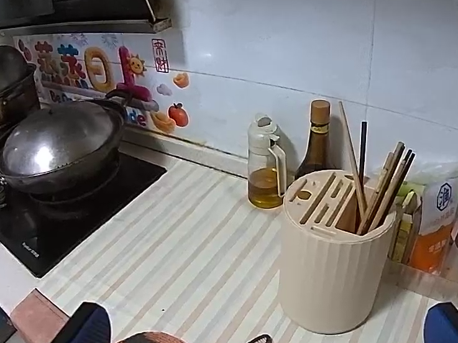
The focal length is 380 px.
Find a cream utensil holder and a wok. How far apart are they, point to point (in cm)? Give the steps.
Cream utensil holder: pixel (329, 266), depth ≈ 44.8 cm
Wok: pixel (60, 146), depth ≈ 70.0 cm
Difference in the image plane ≈ 53.3 cm
Depth difference = 70.0 − 44.8 = 25.2 cm
Total distance = √(difference in the image plane² + depth difference²) = √(53.3² + 25.2²) = 59.0 cm
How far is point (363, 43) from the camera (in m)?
0.565
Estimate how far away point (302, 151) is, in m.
0.761
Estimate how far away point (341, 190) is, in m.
0.501
